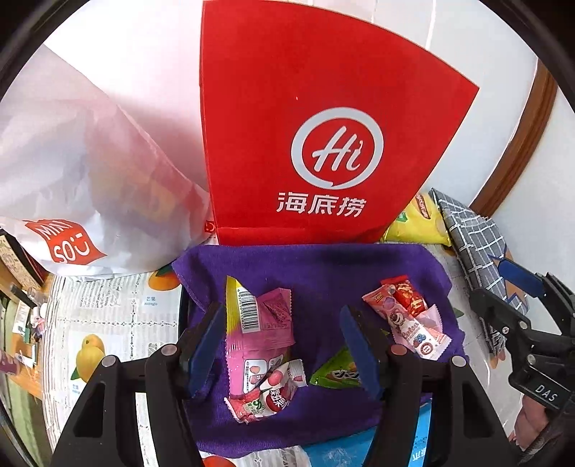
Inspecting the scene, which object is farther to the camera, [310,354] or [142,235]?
[310,354]

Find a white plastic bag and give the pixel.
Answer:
(83, 172)

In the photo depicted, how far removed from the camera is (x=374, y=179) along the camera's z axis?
19.8cm

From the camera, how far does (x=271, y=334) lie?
0.163 m

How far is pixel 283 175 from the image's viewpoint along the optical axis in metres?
0.189

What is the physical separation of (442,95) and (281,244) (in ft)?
0.780

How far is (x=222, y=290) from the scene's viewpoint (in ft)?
0.799

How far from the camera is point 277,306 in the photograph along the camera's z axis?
19.9cm

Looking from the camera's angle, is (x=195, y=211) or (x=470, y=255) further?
(x=470, y=255)

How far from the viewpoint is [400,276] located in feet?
0.918

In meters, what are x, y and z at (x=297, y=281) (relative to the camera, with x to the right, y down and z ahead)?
(0.017, 0.038, 0.261)

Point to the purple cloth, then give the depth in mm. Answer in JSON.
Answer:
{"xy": [323, 269], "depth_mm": 272}

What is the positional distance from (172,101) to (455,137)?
0.485m

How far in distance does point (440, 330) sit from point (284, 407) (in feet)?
0.670

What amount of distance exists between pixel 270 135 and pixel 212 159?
0.167ft

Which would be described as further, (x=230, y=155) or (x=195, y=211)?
(x=195, y=211)

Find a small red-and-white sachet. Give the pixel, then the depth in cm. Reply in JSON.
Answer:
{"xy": [267, 395], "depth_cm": 14.6}

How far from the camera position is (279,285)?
0.256 m

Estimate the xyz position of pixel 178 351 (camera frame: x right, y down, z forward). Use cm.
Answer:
(-4.0, 3.9, 7.1)

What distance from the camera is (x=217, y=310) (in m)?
0.104
